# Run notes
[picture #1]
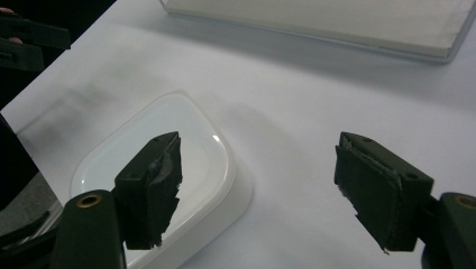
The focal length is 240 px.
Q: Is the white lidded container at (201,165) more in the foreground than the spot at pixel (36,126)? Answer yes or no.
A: yes
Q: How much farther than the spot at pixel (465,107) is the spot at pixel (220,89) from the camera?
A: 4.0 in
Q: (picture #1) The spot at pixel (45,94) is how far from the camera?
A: 16.9 in
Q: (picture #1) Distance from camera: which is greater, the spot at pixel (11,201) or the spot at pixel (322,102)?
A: the spot at pixel (11,201)
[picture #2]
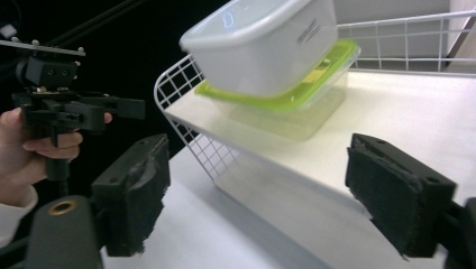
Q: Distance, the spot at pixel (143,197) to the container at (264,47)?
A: 5.5 in
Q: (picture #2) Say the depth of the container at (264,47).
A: 7.0 in
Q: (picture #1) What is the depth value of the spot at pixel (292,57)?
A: 10.5 in
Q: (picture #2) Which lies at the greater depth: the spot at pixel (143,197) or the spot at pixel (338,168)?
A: the spot at pixel (338,168)
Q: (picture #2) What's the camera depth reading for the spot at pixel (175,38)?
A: 45.7 in
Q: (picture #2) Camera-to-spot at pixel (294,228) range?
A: 14.4 in
